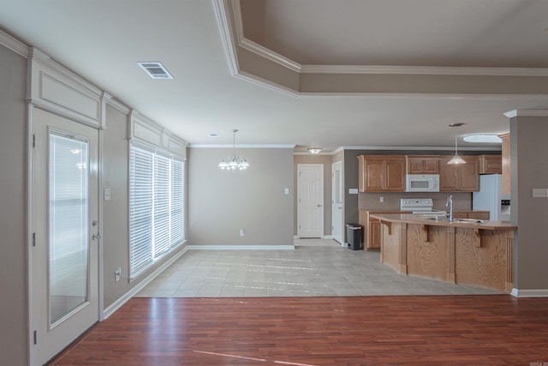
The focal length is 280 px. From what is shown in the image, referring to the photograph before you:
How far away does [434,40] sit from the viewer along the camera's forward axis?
251 centimetres

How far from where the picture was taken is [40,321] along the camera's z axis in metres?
2.19

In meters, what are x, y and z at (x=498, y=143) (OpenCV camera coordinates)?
(4.77, -0.84, 6.02)

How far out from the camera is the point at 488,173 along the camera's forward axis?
6480mm

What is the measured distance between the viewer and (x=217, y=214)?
259 inches

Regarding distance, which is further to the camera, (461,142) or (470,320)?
(461,142)

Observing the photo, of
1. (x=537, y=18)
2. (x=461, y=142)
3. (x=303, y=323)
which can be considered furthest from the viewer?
(x=461, y=142)

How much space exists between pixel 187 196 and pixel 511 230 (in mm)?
5844

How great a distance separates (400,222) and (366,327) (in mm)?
2233

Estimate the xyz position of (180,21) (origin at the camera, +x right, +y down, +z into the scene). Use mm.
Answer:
(-564, -973, 1705)

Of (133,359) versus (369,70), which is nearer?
(133,359)

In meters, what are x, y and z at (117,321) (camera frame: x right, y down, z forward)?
(-1.69, 1.49, 3.06)

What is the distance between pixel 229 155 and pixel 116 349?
15.1 feet

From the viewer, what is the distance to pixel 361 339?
8.91 ft

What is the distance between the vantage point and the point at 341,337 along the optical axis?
275 cm

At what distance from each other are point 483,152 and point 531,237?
3.76 metres

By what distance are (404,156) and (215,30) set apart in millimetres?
5832

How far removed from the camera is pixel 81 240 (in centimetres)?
274

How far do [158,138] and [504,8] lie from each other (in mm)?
4412

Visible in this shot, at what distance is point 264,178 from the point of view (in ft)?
21.6

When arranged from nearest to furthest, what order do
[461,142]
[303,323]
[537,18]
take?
[537,18] → [303,323] → [461,142]

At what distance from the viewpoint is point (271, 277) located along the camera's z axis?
4.52 metres

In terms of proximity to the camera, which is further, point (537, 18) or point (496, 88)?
point (496, 88)
